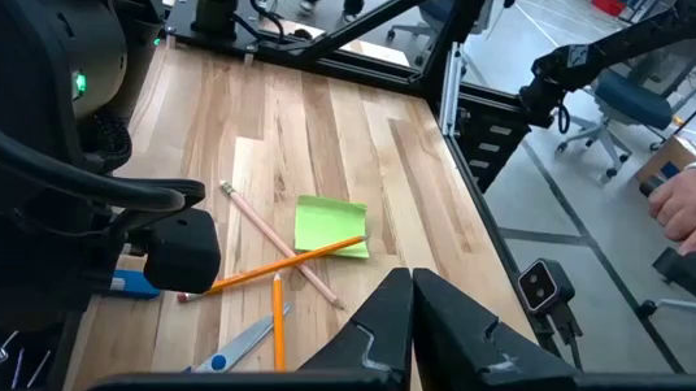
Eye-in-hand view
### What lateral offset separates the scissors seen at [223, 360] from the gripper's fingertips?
Left: 12.6 centimetres.

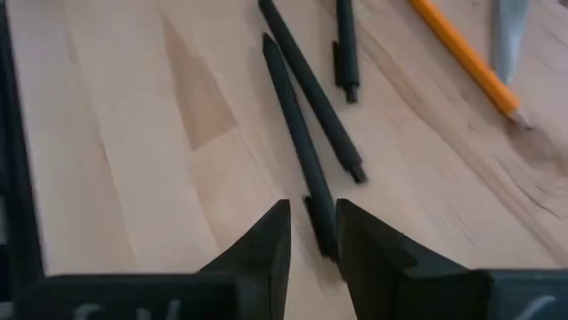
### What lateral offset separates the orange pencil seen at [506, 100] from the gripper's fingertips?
Right: 9.3 centimetres.

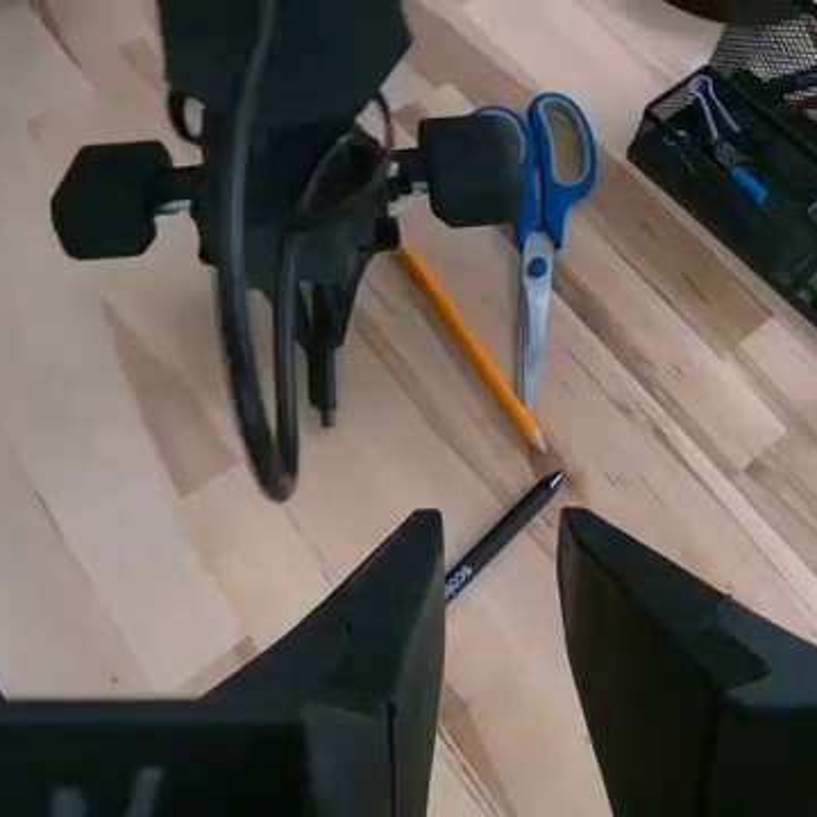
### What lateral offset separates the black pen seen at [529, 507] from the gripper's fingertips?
Right: 3.0 centimetres.

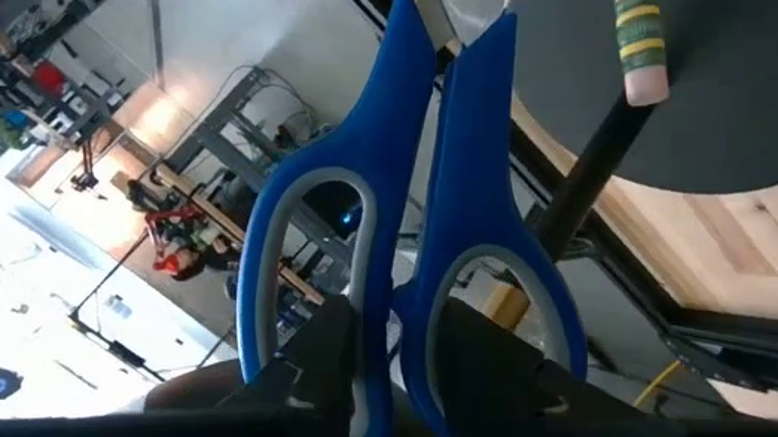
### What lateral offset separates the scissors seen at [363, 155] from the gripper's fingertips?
Left: 1.0 centimetres.

